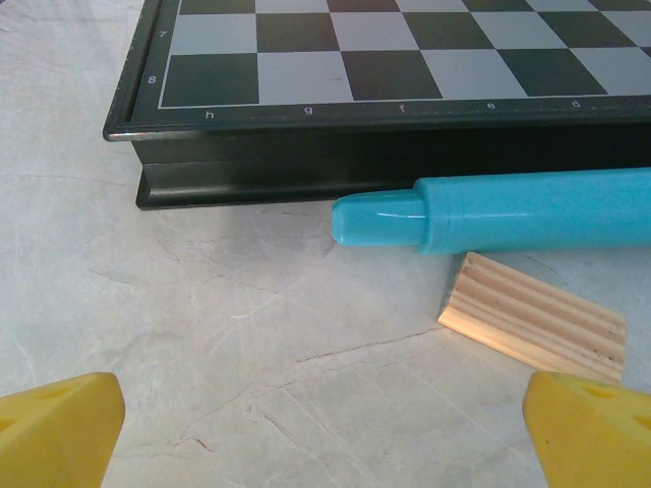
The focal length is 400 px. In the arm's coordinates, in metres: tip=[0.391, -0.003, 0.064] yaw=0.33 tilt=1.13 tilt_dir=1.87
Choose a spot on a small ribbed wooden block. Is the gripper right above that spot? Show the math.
Small ribbed wooden block: pixel (527, 319)
Spot straight below the gripper: (313, 442)
Offset right in the picture ≈ 0.074 m
Offset up in the picture ≈ 0.037 m
Picture right, in the arm's axes = (cos(yaw), sin(yaw)) = (cos(0.33), sin(0.33)) = (0.946, 0.324)
Picture up, in the arm's axes = (-sin(yaw), cos(yaw)) = (-0.324, 0.946)
Move = offset right · picture right + offset up · picture up = 0.074 · (0.946, 0.324) + 0.037 · (-0.324, 0.946) = (0.058, 0.059) m
New position = tip + move = (0.391, -0.003) + (0.058, 0.059) = (0.449, 0.056) m
Distance to move = √(0.058² + 0.059²) = 0.083 m
Lined up (within 0.02 m)? 0.083 ≥ 0.02, so no
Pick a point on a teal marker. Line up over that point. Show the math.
Teal marker: pixel (568, 208)
Spot straight below the gripper: (313, 442)
Offset right in the picture ≈ 0.096 m
Offset up in the picture ≈ 0.076 m
Picture right, in the arm's axes = (cos(yaw), sin(yaw)) = (cos(0.33), sin(0.33)) = (0.946, 0.324)
Picture up, in the arm's axes = (-sin(yaw), cos(yaw)) = (-0.324, 0.946)
Move = offset right · picture right + offset up · picture up = 0.096 · (0.946, 0.324) + 0.076 · (-0.324, 0.946) = (0.066, 0.103) m
New position = tip + move = (0.391, -0.003) + (0.066, 0.103) = (0.457, 0.100) m
Distance to move = √(0.066² + 0.103²) = 0.122 m
Lined up to begin with (within 0.02 m)? 0.122 ≥ 0.02, so no
